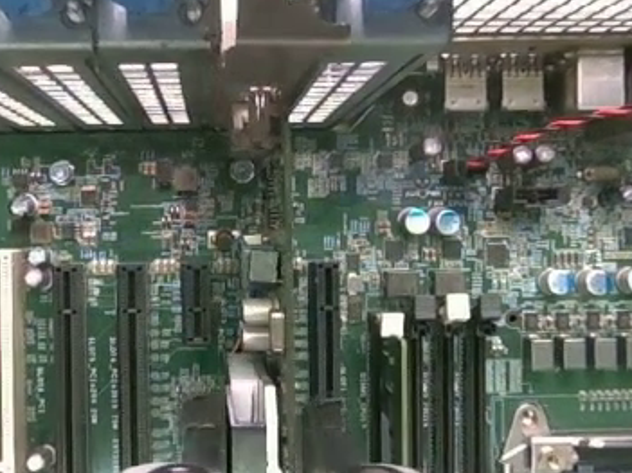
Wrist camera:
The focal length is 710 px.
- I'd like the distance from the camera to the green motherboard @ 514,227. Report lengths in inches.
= 9.6
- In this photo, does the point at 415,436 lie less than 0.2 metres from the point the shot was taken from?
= No.
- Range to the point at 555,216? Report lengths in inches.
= 9.6
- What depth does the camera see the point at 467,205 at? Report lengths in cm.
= 24.1
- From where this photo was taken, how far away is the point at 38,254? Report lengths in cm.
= 21.0
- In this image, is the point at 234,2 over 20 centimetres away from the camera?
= No.
